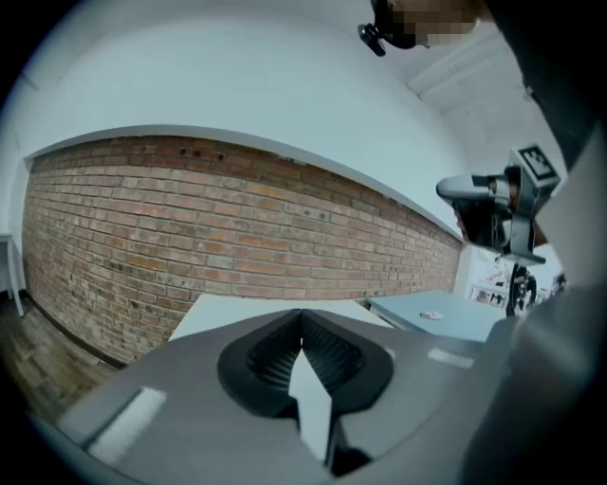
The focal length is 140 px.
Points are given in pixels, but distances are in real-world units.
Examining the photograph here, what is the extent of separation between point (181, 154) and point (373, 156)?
34.89 inches

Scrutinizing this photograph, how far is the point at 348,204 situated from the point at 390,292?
27.73 inches

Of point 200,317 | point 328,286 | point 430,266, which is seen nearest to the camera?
point 200,317

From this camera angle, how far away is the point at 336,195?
0.70m

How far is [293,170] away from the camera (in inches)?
24.31

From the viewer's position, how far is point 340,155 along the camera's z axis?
0.54 m

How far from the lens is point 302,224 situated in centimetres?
65.0

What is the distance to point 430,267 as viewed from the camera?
1.10 m

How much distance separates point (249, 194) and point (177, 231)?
0.34 m

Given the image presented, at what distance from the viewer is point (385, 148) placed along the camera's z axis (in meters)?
0.63

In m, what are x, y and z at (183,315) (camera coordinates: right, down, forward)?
(-0.537, 0.337, 0.495)

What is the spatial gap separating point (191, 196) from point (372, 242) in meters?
0.95

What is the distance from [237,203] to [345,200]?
1.731 feet

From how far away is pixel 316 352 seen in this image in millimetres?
85

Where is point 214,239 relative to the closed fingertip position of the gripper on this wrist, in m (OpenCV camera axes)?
(-0.364, -0.065, 0.422)

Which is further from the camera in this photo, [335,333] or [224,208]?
[224,208]

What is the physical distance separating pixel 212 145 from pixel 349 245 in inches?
32.32

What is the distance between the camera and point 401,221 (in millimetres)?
886

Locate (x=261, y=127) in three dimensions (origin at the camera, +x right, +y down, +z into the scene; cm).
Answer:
(-14.9, -42.2, 43.0)

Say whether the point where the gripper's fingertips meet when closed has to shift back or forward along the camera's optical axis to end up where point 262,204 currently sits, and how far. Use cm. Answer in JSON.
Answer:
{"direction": "forward", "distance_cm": 47.6}

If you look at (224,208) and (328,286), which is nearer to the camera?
(224,208)

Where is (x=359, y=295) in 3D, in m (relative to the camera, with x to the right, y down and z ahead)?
(0.351, 0.321, 0.799)

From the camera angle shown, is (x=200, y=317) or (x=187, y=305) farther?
(x=187, y=305)

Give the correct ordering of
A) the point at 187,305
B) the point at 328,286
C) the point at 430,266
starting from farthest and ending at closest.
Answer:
the point at 430,266
the point at 328,286
the point at 187,305

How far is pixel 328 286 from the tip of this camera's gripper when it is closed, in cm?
64.9

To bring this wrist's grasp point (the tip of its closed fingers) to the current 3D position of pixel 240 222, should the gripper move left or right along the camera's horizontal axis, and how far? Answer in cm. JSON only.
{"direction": "left", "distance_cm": 26.3}

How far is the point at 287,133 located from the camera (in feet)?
1.52
